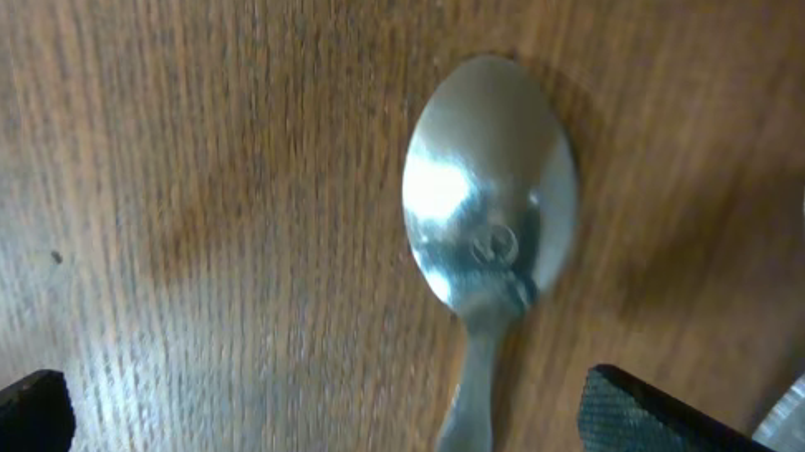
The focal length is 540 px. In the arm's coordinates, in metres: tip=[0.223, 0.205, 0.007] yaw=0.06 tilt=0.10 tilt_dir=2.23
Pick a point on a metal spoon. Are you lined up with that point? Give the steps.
Metal spoon: pixel (487, 177)
Going straight down, the gripper lands at: (330, 334)
Offset right in the picture ≈ 0.026 m
Offset up in the picture ≈ 0.037 m
Picture right, in the arm's axes = (cos(yaw), sin(yaw)) = (cos(0.06), sin(0.06)) = (0.998, 0.060)
Picture up, in the arm's axes = (-sin(yaw), cos(yaw)) = (-0.060, 0.998)
Move = offset right · picture right + offset up · picture up = 0.026 · (0.998, 0.060) + 0.037 · (-0.060, 0.998) = (0.024, 0.038) m
Goal = tip + move = (0.223, 0.205) + (0.024, 0.038) = (0.247, 0.243) m
Distance to move = √(0.024² + 0.038²) = 0.045 m
Lined up (within 0.02 m)? 0.045 ≥ 0.02, so no
